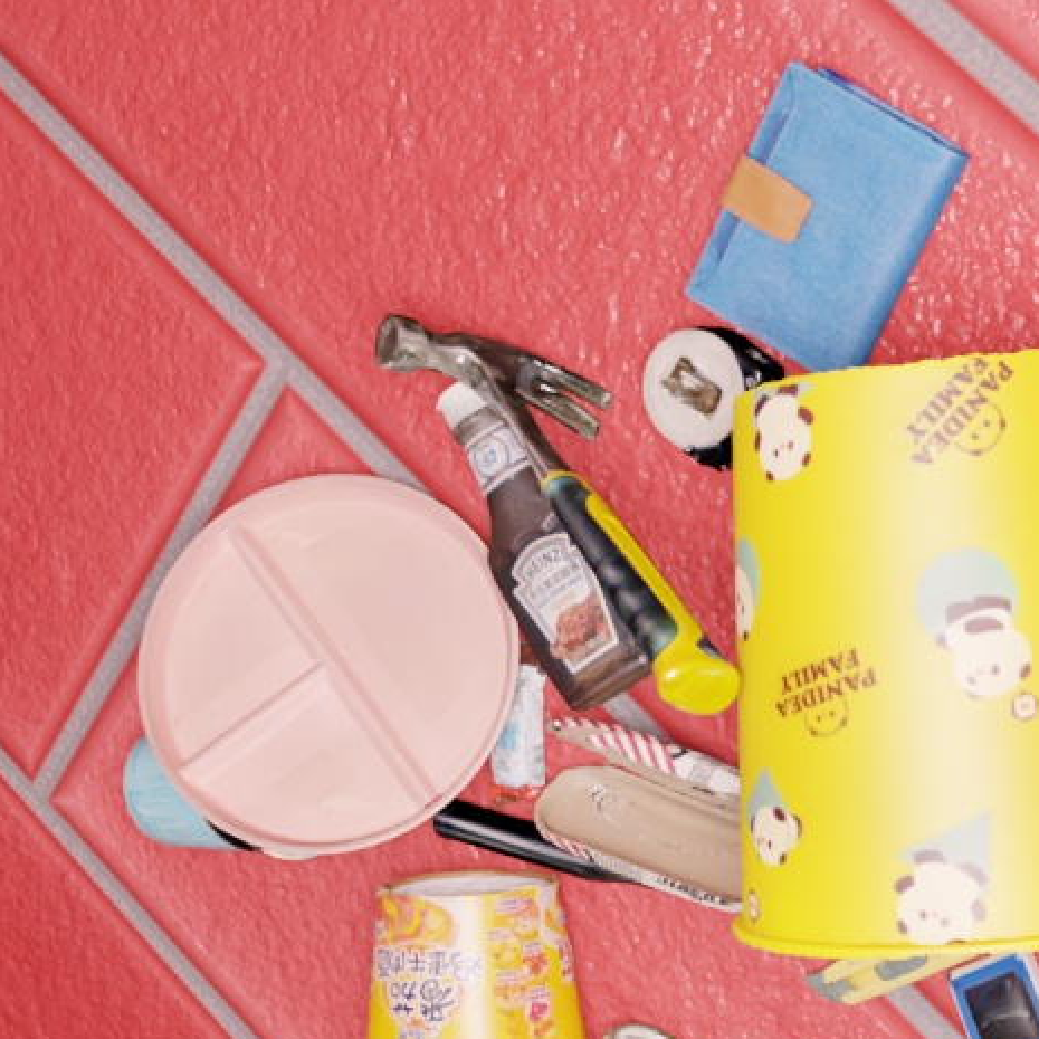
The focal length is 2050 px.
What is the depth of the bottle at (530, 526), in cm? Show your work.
Edges: (441, 394), (617, 697)
Real span ≈ 19.9 cm
Span in the image = √((617 − 441)² + (697 − 394)²) = 350 px
Depth = focal length × real span / span in the image = 2050 × 19.9 / 350 = 116.6 cm
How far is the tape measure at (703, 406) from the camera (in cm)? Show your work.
Edges: (736, 330), (669, 442)
Real span ≈ 7.0 cm
Span in the image = √((736 − 669)² + (442 − 330)²) = 131 px
Depth = focal length × real span / span in the image = 2050 × 7.0 / 131 = 109.5 cm
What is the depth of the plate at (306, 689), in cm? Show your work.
Edges: (138, 665), (517, 665)
Real span ≈ 22.3 cm
Span in the image = 517 − 138 = 379 px
Depth = focal length × real span / span in the image = 2050 × 22.3 / 379 = 120.6 cm
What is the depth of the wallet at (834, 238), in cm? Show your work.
Edges: (884, 100), (762, 341)
Real span ≈ 13.6 cm
Span in the image = √((884 − 762)² + (341 − 100)²) = 270 px
Depth = focal length × real span / span in the image = 2050 × 13.6 / 270 = 103.3 cm
